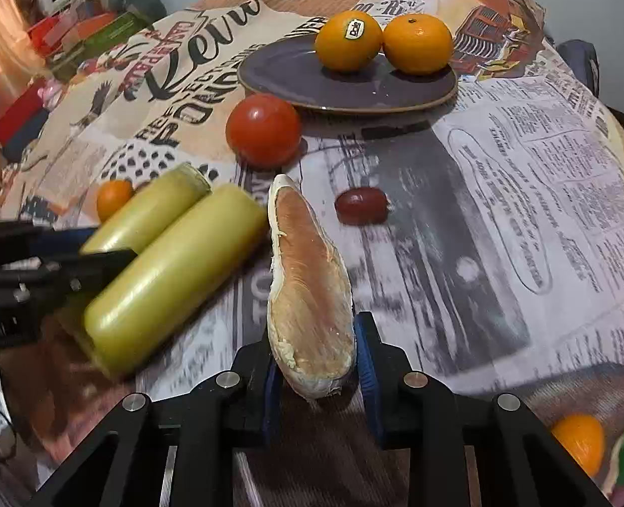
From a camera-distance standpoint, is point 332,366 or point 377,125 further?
point 377,125

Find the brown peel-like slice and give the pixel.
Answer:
[309, 296]

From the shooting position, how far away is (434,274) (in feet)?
0.478

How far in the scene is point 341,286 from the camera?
4.70 inches

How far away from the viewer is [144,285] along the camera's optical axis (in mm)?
119

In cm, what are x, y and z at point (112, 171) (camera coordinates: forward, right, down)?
(21.2, -16.6, -6.7)

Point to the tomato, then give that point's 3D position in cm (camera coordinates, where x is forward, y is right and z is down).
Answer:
[264,130], at (16.9, -2.8, -7.1)

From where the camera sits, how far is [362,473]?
9.2 cm

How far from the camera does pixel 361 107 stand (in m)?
0.211

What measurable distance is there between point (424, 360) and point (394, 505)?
65 mm

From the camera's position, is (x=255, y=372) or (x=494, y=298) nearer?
(x=255, y=372)

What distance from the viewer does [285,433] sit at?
103 mm

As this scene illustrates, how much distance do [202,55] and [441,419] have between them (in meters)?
0.436

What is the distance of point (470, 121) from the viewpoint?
19.8 centimetres

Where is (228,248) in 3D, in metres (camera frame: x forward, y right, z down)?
(0.138, -0.038, -0.002)

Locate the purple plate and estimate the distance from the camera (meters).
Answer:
(287, 75), 0.248 meters

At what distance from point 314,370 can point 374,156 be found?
0.144m

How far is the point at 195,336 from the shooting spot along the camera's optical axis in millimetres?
131

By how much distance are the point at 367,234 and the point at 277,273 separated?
2.68 inches

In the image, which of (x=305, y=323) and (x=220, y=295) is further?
(x=220, y=295)
